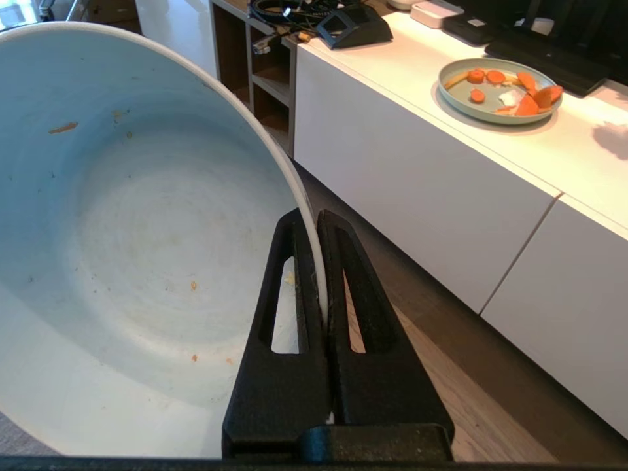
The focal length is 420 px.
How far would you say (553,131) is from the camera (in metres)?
0.697

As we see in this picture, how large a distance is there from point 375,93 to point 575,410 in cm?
70.1

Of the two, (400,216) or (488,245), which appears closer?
(488,245)

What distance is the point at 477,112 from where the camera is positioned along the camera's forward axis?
69.1 centimetres

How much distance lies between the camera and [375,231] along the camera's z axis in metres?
1.081

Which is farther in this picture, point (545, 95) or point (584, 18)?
point (584, 18)

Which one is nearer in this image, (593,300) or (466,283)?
(593,300)

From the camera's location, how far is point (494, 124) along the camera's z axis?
0.700 meters

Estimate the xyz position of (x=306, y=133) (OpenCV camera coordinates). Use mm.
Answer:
(-21, -242, 992)

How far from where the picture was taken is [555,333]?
68.9 cm

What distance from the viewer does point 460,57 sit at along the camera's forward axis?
0.857 m

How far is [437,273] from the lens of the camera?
84.9 cm

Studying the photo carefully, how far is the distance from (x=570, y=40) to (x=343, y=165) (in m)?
0.498

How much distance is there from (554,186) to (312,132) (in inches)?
20.70

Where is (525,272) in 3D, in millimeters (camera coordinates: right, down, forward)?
(327, 57, 679)

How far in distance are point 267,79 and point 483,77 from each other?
0.511 metres

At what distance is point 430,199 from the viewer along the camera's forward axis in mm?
772

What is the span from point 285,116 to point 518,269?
2.431 ft

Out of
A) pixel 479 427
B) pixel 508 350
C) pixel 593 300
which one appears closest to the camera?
pixel 593 300

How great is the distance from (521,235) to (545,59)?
39.2 centimetres

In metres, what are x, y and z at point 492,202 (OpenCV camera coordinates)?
(0.272, -0.051, 0.669)

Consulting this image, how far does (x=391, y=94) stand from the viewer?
2.443 feet

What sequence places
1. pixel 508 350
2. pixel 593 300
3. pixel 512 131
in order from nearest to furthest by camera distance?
pixel 593 300, pixel 512 131, pixel 508 350
